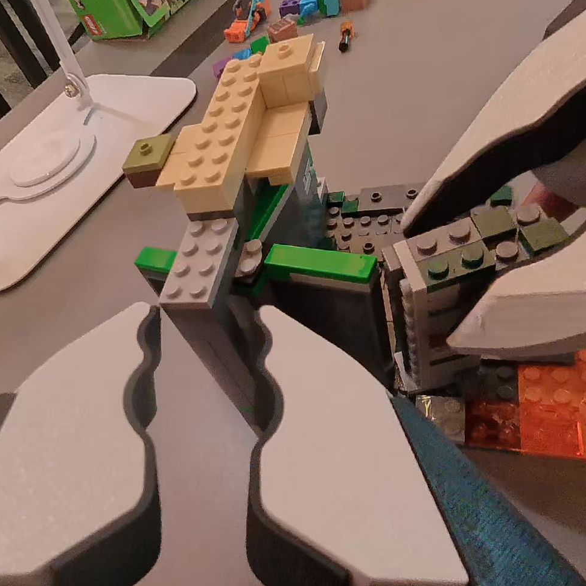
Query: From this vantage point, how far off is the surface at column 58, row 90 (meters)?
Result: 0.468 m.
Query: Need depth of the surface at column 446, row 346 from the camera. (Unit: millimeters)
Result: It's 153 mm away.
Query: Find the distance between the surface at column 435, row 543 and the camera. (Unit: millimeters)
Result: The depth is 68 mm.
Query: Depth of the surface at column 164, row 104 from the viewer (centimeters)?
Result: About 37.9 cm.
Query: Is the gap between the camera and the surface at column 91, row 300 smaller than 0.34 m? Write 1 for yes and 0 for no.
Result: 1
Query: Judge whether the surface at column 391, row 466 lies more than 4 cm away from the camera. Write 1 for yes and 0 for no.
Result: 1
